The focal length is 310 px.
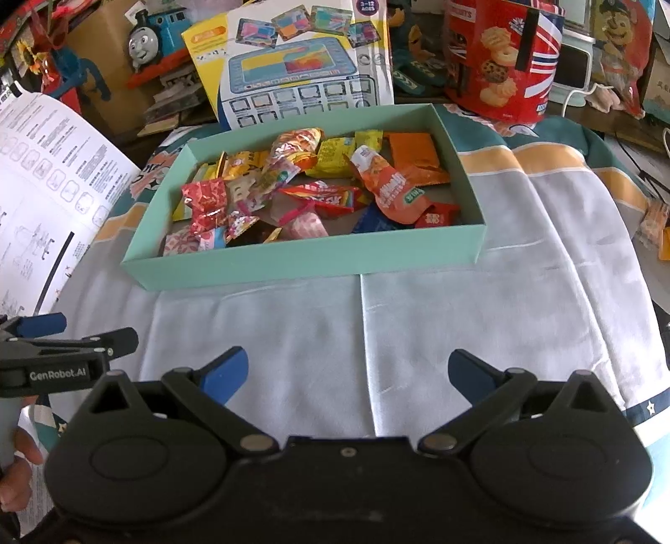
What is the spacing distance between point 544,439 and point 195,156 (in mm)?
538

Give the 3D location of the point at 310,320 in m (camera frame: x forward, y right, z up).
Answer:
(0.286, -0.034, -0.041)

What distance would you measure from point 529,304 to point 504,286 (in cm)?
3.1

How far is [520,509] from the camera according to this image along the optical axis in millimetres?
33

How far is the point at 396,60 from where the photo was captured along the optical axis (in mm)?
494

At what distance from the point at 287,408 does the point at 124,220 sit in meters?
0.423

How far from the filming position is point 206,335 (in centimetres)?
28.9

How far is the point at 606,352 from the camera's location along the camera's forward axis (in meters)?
0.218

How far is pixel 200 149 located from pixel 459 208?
397 millimetres

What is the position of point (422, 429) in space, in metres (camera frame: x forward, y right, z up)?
(0.218, 0.059, -0.120)

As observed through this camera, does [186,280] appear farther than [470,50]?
No

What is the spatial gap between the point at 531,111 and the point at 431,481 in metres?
0.547

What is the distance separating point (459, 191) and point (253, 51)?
0.368m

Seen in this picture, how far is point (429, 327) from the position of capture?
26.6cm

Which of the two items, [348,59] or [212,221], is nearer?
[212,221]

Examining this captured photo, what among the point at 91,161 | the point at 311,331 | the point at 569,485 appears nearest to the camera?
the point at 569,485

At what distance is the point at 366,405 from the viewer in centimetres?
23.6

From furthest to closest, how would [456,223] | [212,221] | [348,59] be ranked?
[348,59] → [212,221] → [456,223]

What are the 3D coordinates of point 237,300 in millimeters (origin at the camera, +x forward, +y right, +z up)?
(308, -114, -26)

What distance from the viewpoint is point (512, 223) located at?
315 millimetres

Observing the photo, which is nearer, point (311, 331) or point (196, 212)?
point (311, 331)

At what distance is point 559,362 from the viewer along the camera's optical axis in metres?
0.224

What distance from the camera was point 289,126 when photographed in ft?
1.345
